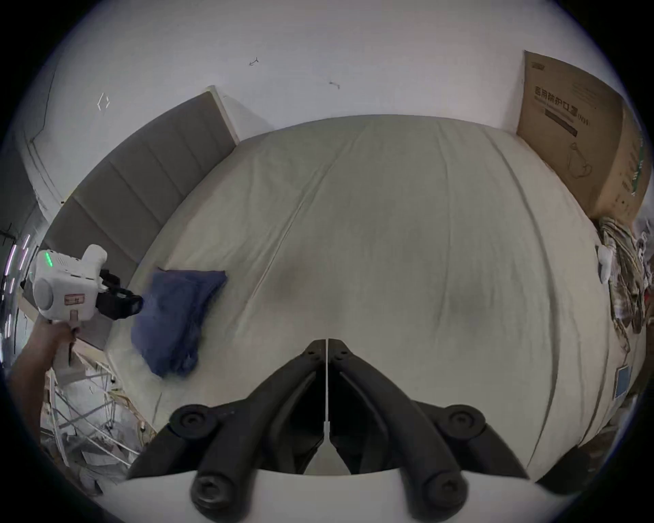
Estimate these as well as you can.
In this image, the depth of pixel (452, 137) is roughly 18.4 inches.
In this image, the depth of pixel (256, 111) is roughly 29.4 inches.
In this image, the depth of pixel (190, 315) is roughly 10.1 inches.
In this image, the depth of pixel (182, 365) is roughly 8.8 inches.
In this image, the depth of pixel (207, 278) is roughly 11.5 inches.
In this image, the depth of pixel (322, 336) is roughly 8.9 inches.
